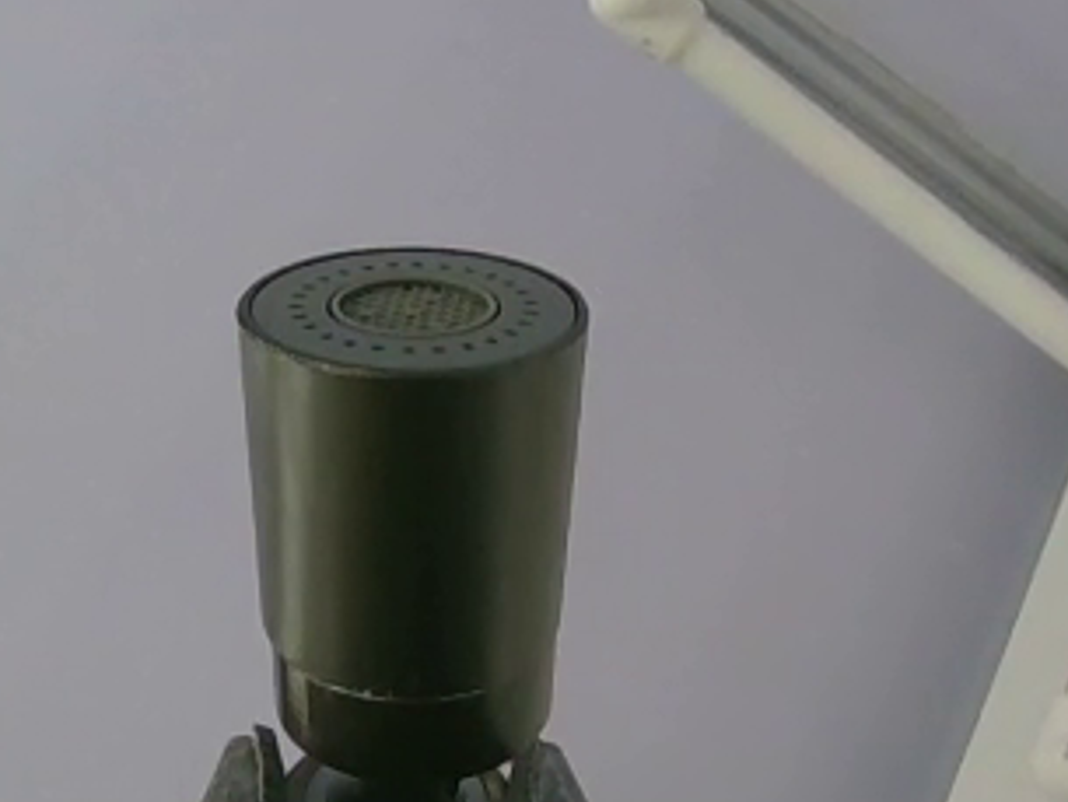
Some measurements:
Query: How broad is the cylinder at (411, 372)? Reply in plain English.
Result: A grasp on the cylinder at (411, 372) requires a jaw opening of about 2.6 cm.
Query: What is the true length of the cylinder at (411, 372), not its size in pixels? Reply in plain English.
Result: Lengthwise, the cylinder at (411, 372) comes in at around 4.6 cm.
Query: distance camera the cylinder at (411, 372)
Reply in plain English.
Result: The cylinder at (411, 372) has a depth from the camera of 10.0 cm.
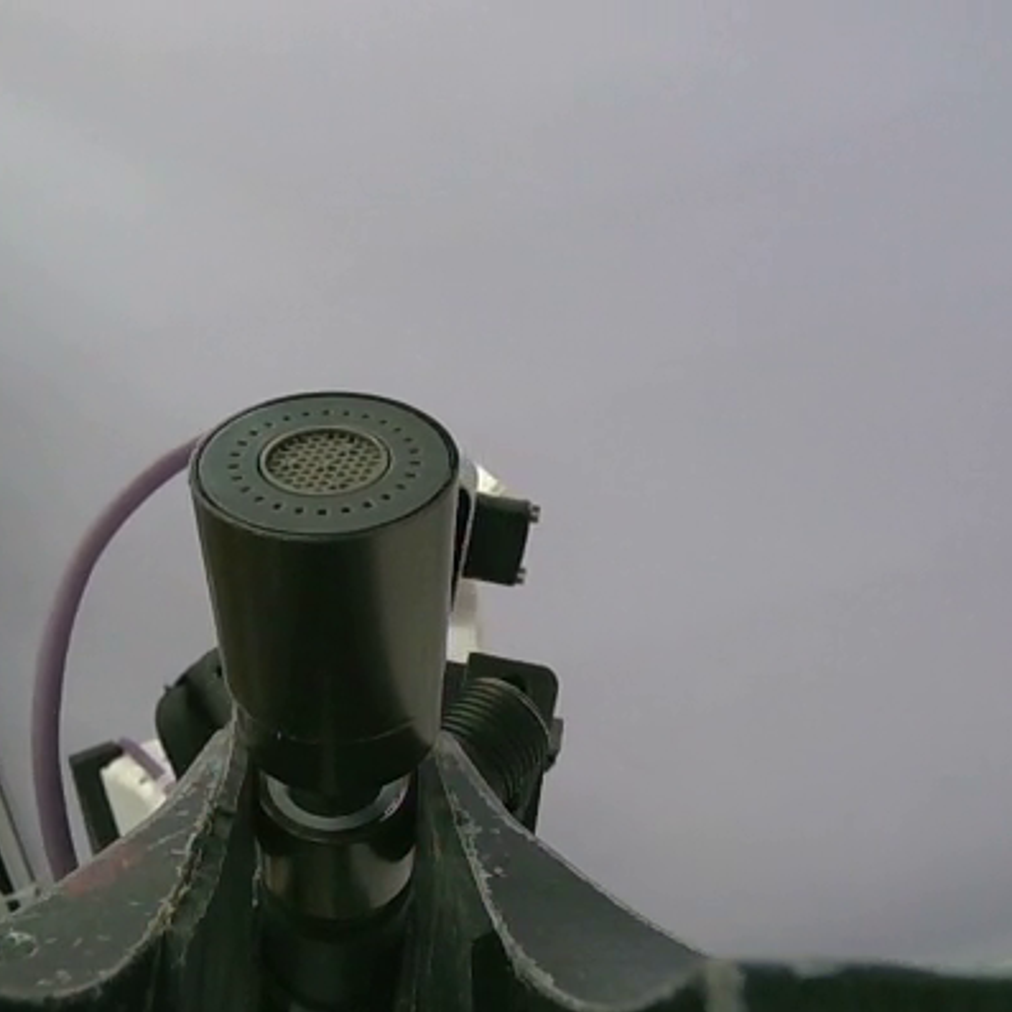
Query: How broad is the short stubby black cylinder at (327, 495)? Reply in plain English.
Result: A grasp on the short stubby black cylinder at (327, 495) requires a jaw opening of about 2.7 cm.
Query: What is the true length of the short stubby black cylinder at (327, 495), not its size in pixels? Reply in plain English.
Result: Lengthwise, the short stubby black cylinder at (327, 495) comes in at around 5.2 cm.
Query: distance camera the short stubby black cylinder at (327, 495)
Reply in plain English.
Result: The short stubby black cylinder at (327, 495) has a depth from the camera of 10.4 cm.
